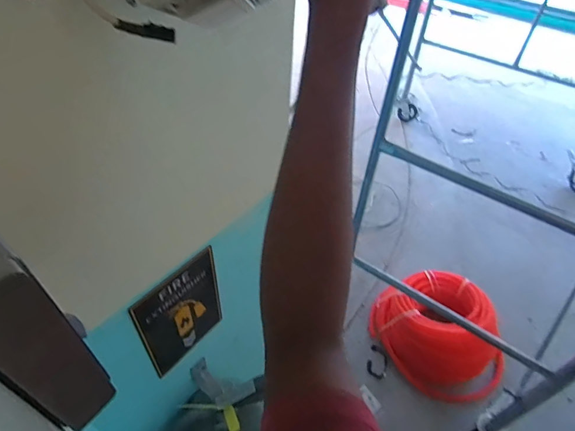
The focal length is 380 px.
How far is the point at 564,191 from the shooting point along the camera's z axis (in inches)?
85.50

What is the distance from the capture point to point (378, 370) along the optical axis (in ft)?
4.788

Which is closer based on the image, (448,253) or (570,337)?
(570,337)

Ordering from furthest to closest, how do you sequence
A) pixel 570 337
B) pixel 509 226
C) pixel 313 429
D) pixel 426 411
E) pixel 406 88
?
1. pixel 406 88
2. pixel 509 226
3. pixel 570 337
4. pixel 426 411
5. pixel 313 429

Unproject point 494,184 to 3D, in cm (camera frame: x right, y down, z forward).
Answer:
(123.0, -18.5, 224.5)

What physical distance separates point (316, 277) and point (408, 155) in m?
0.623

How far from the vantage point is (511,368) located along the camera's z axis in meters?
1.156

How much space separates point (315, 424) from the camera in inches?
8.63

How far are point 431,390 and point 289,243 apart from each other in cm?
139.7

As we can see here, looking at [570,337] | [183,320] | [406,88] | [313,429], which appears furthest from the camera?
[406,88]

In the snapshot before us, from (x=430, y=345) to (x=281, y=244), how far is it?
136.1cm

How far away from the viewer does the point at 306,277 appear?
27.8 cm

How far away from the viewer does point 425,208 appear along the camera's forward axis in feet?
6.760

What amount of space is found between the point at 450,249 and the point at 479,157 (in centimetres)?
75.3

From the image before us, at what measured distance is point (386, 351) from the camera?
1512 millimetres

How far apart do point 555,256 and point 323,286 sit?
187.7 cm

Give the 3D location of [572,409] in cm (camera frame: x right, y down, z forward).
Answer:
(105.7, 72.0, 140.0)

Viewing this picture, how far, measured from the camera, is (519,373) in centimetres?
111.0

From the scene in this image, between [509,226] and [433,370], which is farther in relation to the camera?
[509,226]

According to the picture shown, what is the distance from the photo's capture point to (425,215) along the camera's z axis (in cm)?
204.8

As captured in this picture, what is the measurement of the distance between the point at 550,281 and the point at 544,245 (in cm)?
16.7

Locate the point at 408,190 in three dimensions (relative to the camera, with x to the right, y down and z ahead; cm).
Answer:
(67.0, -13.7, 209.5)

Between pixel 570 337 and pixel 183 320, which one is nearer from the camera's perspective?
pixel 183 320
